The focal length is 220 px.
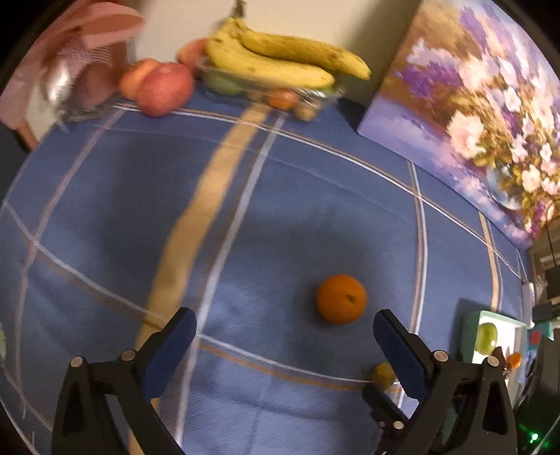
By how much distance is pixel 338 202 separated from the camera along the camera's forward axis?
0.677 feet

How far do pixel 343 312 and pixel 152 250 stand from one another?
0.159 m

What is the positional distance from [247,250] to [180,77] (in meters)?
0.226

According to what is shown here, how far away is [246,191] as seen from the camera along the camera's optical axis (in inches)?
7.49

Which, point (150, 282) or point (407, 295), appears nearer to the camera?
point (150, 282)

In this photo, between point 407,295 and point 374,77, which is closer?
point 407,295

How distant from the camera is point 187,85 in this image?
0.621 feet

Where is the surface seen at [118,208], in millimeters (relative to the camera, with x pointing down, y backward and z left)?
(-36, -159, 158)

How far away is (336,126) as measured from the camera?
255 millimetres

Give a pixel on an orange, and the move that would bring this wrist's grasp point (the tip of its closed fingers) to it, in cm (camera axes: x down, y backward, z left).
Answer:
(340, 298), offset (0.3, -1.6, -4.2)

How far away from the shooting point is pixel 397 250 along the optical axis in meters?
0.202

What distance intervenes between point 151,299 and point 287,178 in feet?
0.538

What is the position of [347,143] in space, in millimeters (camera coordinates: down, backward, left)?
(-130, -244, -83)

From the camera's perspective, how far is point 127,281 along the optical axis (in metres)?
0.142

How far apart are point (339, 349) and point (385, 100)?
11.41 inches

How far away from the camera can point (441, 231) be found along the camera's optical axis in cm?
22.9

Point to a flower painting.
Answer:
[472, 105]

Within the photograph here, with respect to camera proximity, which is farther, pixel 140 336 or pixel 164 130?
pixel 164 130

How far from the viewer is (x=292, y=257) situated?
0.179m
